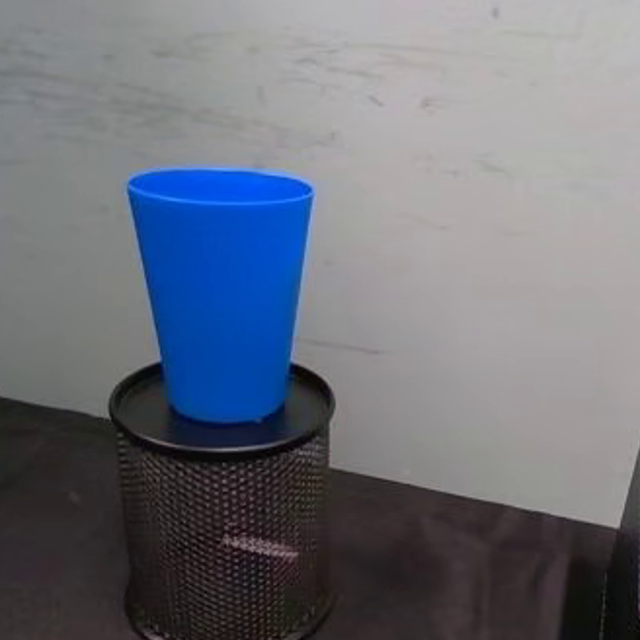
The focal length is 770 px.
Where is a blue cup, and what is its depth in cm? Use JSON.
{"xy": [221, 233], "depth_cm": 24.2}
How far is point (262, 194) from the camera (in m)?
0.290
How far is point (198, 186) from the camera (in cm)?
28.4
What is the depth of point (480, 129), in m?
0.627
